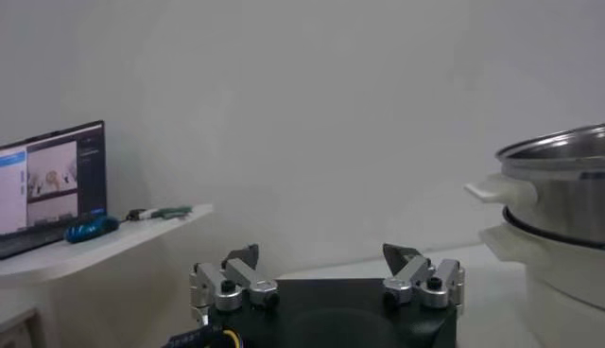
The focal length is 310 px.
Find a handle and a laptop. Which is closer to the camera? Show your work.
Handle: at (509, 191), depth ~ 29.1 cm
Laptop: at (53, 183), depth ~ 67.6 cm
Compare the depths: 29.1 < 67.6
Answer: handle
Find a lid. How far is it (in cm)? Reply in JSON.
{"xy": [570, 148], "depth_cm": 40.5}
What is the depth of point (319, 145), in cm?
69.0
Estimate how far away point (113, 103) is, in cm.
75.6
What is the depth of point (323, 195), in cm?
70.4
